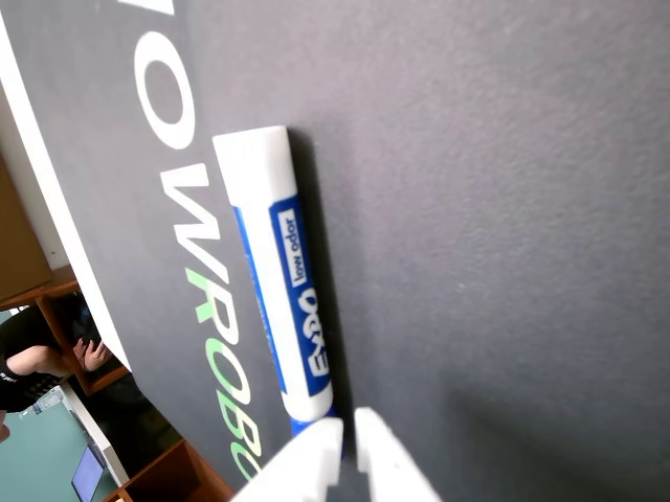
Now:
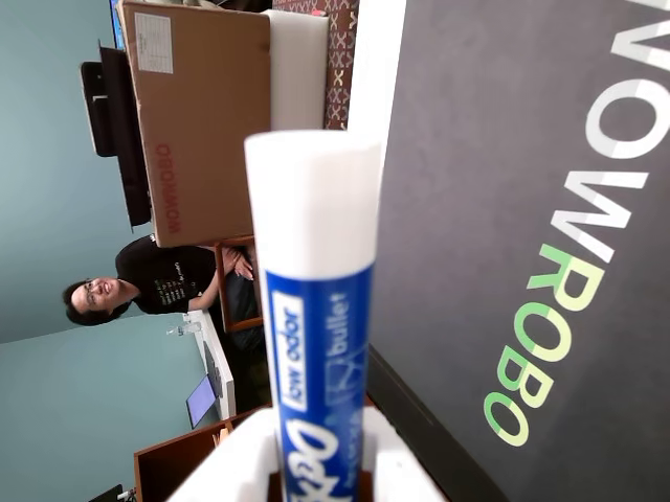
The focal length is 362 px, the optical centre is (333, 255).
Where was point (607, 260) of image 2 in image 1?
[227, 281]
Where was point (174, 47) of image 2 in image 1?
out of view
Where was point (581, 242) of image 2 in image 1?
[204, 261]
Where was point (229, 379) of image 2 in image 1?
[106, 445]
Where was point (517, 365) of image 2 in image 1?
[232, 411]
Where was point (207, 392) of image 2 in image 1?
[92, 464]
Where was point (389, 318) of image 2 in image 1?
[145, 370]
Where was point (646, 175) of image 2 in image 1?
[204, 166]
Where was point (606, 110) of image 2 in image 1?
[147, 85]
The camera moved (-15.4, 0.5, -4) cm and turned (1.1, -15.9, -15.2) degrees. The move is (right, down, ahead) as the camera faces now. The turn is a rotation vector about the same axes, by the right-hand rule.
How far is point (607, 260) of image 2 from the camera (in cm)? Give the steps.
Match in image 1: (227, 281)
Lens distortion: small
Corrected for the turn = (227, 281) rotated by (-1.1, 15.9, 15.2) degrees = (325, 272)
Shift in x = 325 − 607 = -282 px
Pixels from centre = 325 − 333 = -8 px
Depth = (focal length × move right − pixels from centre × move ahead) ÷ shift = (362 × (-15.4) − (-8) × (-4)) ÷ (-282) = (-5574.8 − 32) ÷ (-282) = -5606.8 ÷ (-282) = 19.9 cm
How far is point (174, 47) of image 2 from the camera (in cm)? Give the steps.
Match in image 1: out of view, so can't triangulate
Estimated depth ≈ 55.8 cm
